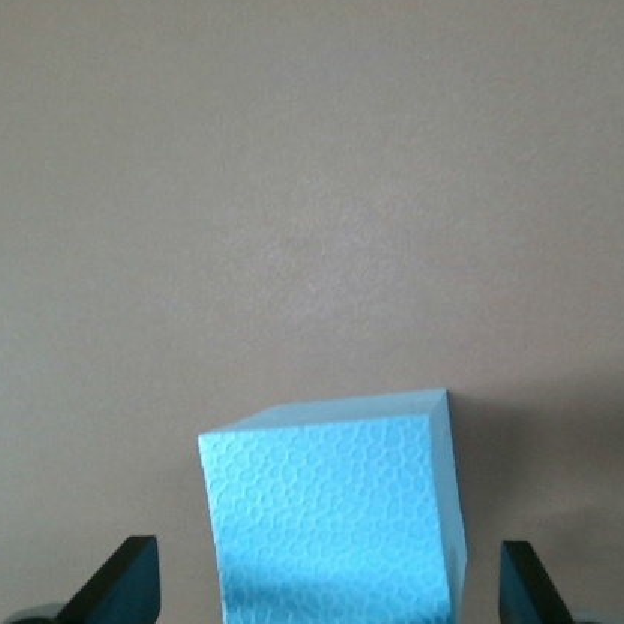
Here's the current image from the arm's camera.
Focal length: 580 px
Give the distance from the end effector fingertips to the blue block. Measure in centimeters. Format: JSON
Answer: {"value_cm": 3.2}
